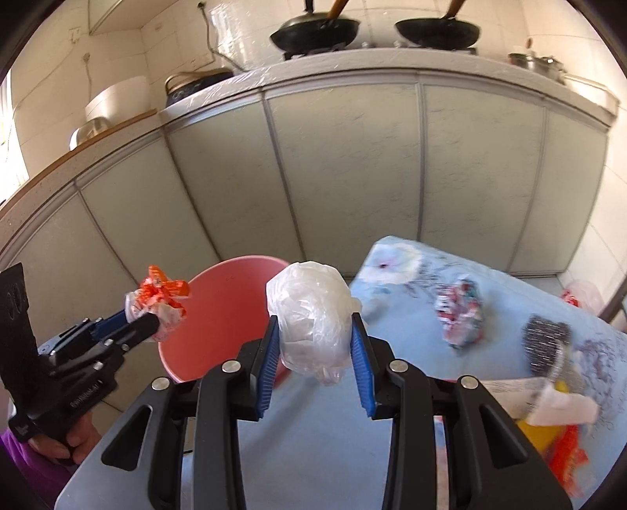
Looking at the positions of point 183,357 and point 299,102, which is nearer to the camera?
point 183,357

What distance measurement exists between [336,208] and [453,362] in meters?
0.584

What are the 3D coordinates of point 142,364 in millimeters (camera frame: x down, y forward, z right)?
(322, 543, -525)

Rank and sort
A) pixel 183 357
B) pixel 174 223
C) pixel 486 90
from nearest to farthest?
pixel 183 357
pixel 486 90
pixel 174 223

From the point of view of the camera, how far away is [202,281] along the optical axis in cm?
36.6

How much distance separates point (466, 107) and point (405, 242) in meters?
0.443

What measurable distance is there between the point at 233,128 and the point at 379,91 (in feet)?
1.353

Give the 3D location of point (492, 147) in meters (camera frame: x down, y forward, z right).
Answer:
(-0.300, 0.468, 0.481)

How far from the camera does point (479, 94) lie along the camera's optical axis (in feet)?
1.269

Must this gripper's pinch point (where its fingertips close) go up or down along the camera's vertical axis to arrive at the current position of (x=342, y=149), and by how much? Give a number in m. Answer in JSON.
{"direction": "up", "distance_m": 0.326}

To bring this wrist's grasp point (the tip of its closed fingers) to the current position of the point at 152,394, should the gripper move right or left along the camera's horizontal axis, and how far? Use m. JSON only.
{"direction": "left", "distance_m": 0.050}

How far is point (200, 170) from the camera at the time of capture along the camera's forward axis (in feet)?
2.327

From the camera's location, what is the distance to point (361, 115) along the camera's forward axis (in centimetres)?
51.7

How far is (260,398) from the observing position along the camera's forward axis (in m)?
0.065

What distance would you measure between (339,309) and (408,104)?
576 millimetres

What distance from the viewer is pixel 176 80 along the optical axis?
0.602m

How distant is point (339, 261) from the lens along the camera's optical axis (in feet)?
2.835

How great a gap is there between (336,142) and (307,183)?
15.4 cm

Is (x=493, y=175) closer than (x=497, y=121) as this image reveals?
No

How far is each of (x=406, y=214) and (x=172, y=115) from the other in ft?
2.623

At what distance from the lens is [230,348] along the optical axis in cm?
42.6

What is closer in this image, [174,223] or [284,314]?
[284,314]

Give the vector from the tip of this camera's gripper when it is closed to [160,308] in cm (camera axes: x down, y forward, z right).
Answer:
(0.5, 3.7, -12.8)

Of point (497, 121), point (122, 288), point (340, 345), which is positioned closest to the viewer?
point (340, 345)

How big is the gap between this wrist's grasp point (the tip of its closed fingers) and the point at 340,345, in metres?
0.025

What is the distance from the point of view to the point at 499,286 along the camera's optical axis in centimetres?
23.7

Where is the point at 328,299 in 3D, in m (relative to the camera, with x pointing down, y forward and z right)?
(0.020, 0.118, 0.007)
